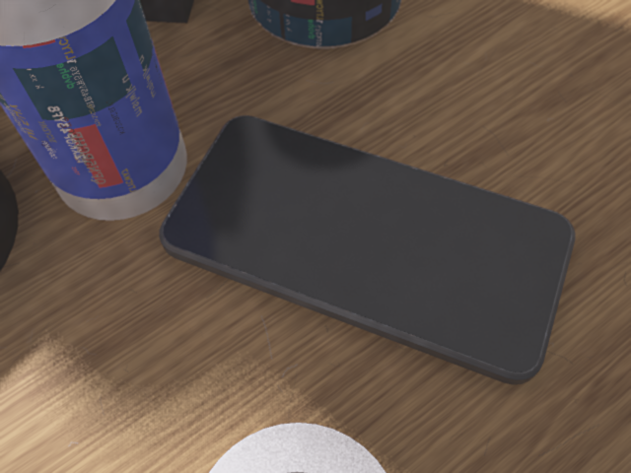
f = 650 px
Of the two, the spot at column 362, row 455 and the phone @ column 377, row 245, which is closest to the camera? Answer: The spot at column 362, row 455.
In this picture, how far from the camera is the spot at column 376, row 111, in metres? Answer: 0.281 m.
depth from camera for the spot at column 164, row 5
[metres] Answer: 0.303 m.
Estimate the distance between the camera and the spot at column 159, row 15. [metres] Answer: 0.309 m.
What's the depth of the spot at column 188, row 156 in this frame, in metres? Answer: 0.272 m.
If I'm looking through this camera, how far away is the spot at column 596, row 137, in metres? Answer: 0.271 m.
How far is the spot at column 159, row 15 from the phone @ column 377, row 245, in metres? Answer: 0.161 m.
